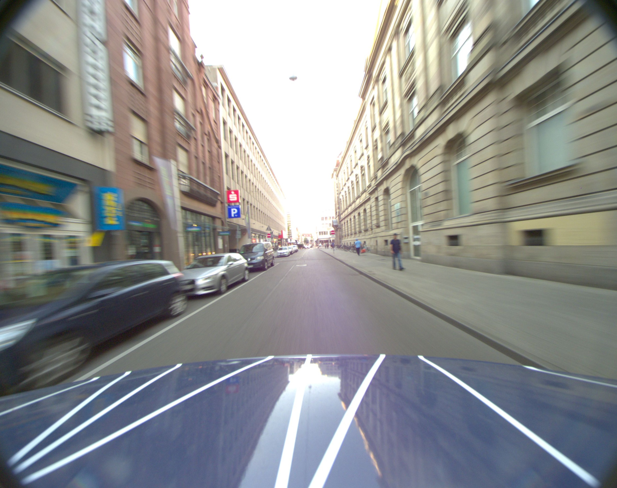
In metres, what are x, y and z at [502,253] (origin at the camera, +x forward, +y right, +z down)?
(7.09, 6.31, 0.25)

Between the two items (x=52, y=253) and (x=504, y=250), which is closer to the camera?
(x=504, y=250)

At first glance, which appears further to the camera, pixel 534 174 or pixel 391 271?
pixel 391 271

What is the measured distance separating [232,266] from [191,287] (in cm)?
178

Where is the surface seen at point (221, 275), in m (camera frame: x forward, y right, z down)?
(7.57, -3.09, 1.02)

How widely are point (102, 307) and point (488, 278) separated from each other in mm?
10292

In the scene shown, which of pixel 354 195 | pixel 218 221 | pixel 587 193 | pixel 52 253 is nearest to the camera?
pixel 587 193

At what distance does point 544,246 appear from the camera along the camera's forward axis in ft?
20.4

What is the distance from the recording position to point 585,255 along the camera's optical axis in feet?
16.8

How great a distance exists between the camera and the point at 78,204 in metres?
7.69

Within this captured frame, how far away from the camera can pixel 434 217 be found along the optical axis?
11242 millimetres

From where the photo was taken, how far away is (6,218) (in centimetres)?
572

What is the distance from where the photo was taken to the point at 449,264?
975cm

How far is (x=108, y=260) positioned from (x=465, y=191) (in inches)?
595

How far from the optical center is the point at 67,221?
744 centimetres

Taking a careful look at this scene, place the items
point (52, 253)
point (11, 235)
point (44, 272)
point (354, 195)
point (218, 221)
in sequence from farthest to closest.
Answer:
1. point (354, 195)
2. point (218, 221)
3. point (52, 253)
4. point (44, 272)
5. point (11, 235)

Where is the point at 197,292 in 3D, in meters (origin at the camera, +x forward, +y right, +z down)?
(6.79, -3.51, 1.44)

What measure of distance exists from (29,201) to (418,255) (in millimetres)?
18372

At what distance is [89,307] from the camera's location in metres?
3.19

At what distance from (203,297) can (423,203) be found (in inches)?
467

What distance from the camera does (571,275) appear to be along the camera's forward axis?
5.39m

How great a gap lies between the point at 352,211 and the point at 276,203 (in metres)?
24.8
